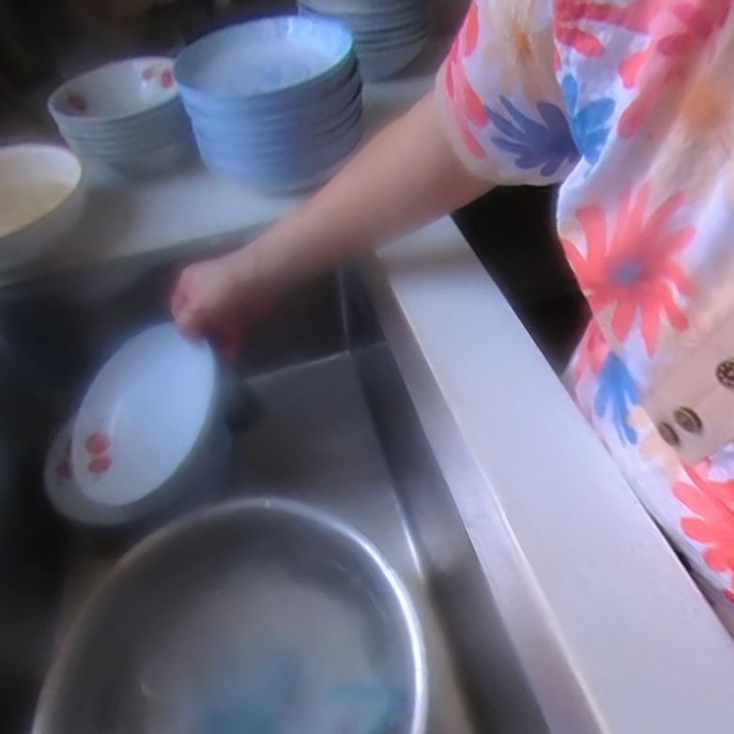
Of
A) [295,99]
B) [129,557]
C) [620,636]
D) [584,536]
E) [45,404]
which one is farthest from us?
[45,404]

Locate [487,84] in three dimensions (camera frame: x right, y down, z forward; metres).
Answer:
(0.061, -0.144, 0.283)

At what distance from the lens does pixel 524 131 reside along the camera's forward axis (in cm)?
29.7

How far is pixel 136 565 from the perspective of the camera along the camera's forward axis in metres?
0.447

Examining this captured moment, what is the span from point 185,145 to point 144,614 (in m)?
0.455

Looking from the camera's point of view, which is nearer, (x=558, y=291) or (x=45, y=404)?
(x=45, y=404)

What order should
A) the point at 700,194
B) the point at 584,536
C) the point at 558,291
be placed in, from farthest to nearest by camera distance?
the point at 558,291
the point at 584,536
the point at 700,194

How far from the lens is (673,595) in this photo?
11.96 inches

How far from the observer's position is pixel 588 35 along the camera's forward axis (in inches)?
7.54

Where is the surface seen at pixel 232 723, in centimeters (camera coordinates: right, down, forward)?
(-10.0, 26.6, 41.5)

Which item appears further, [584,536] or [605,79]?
[584,536]

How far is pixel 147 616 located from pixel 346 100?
19.31 inches

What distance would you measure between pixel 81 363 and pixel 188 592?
1.050 ft

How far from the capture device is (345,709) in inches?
16.53

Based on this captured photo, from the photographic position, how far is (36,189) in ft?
1.856

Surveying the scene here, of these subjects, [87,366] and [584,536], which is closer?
[584,536]

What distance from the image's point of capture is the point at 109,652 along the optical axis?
1.366 feet

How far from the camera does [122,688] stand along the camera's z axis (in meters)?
0.409

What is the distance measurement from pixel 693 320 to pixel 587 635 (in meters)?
0.185

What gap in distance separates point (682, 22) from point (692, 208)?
2.35 inches

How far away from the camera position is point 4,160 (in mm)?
536

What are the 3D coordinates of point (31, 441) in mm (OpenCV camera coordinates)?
(-363, 81, 602)

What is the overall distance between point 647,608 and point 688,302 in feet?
0.601
